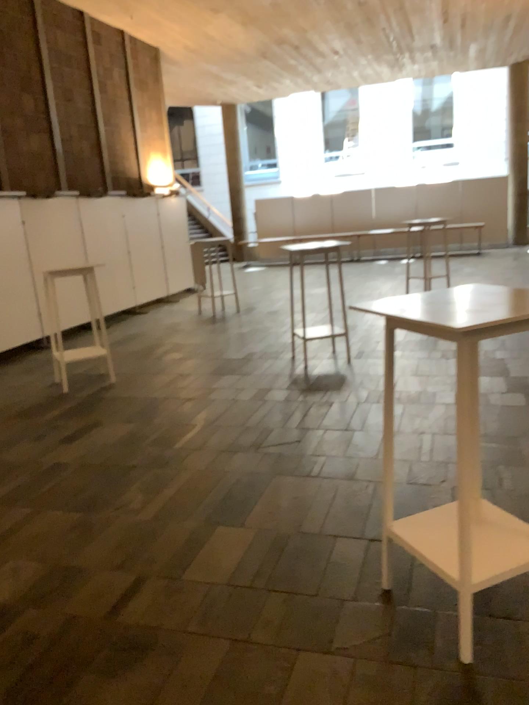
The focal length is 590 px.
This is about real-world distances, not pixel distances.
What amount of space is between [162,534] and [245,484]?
2.04 ft

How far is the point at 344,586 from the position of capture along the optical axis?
2453 millimetres

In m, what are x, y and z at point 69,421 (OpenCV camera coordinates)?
(-1.54, 0.61, 4.71)

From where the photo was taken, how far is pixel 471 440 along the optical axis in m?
2.24

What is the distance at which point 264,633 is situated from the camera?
2.21 metres

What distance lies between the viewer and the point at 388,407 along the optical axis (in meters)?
2.78

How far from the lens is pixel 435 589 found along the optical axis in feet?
7.66

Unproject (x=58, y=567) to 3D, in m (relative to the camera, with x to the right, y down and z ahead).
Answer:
(-0.96, 1.04, 2.77)

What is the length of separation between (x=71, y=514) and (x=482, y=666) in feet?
7.19

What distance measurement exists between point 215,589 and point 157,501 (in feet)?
3.08

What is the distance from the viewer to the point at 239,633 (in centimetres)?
222

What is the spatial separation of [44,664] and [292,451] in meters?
2.02

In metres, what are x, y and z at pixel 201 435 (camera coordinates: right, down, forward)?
(-0.45, 0.65, 4.27)

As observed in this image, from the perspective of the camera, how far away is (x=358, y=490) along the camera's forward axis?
3281 millimetres

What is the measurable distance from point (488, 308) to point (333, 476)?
1.83 m

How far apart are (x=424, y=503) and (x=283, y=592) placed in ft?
3.20

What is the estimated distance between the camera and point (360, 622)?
2227 mm

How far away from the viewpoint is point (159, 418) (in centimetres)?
464
